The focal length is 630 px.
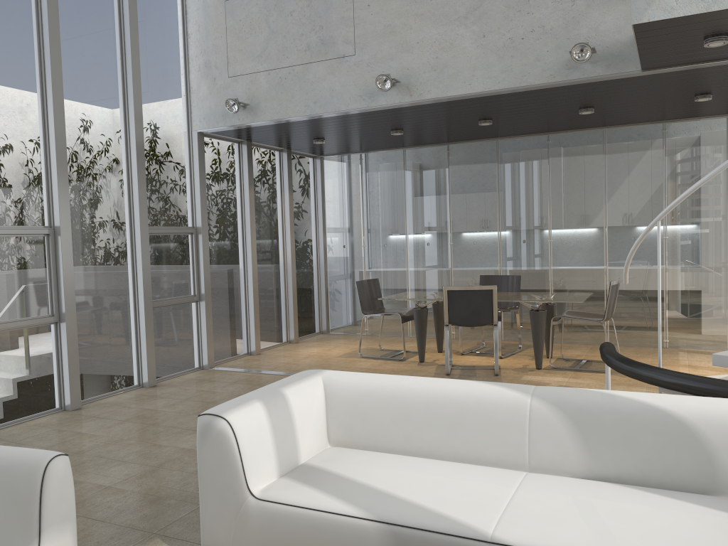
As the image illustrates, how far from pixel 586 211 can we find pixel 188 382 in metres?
5.17

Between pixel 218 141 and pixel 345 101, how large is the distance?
2.06m

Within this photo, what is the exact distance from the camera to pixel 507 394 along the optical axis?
9.51 ft

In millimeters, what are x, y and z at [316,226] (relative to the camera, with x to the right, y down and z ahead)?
(-719, -708, 9588)

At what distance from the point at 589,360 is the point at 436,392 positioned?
4442 mm

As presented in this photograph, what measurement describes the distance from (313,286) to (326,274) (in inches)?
11.0

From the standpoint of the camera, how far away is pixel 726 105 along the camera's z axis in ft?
21.7

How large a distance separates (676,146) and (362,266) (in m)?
4.37

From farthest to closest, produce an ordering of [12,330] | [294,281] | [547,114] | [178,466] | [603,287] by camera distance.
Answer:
[294,281] → [603,287] → [547,114] → [12,330] → [178,466]

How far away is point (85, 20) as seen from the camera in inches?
230

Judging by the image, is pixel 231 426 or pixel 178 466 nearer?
pixel 231 426

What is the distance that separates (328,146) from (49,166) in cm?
386

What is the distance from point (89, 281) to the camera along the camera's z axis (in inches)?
231

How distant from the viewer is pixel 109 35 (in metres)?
6.10

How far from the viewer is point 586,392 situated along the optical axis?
2.81m

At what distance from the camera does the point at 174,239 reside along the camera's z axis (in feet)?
22.5

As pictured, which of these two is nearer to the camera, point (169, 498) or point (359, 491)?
point (359, 491)

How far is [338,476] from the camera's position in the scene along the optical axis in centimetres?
277

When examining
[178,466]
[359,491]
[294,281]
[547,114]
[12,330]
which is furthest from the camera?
[294,281]

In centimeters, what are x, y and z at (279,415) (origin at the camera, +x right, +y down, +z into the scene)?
(-39, 66, 293)

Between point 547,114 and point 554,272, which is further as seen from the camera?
point 554,272

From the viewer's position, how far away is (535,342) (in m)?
6.58

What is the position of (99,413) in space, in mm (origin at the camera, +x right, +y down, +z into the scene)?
(-2285, 1211, 5440)
